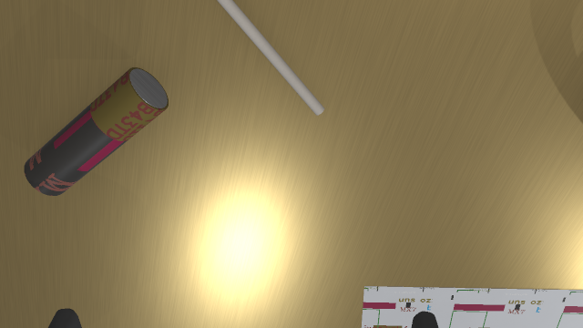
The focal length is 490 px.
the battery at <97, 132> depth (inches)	7.8
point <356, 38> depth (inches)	7.6
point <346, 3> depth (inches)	7.3
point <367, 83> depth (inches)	8.0
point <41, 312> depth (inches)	11.3
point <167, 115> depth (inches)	8.5
